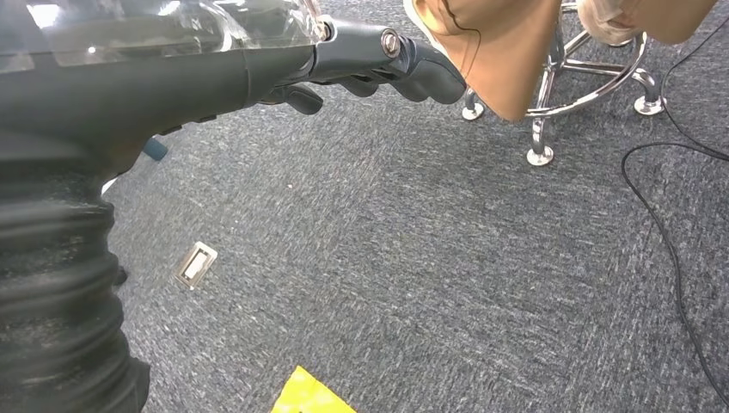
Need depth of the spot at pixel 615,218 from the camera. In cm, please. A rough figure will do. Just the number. 56
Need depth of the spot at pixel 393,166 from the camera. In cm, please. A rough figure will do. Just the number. 83
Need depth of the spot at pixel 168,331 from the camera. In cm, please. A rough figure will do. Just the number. 88
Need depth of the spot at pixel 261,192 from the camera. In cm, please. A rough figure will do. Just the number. 99
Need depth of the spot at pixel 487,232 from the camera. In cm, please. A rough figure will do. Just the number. 65
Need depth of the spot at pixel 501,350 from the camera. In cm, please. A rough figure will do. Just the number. 54
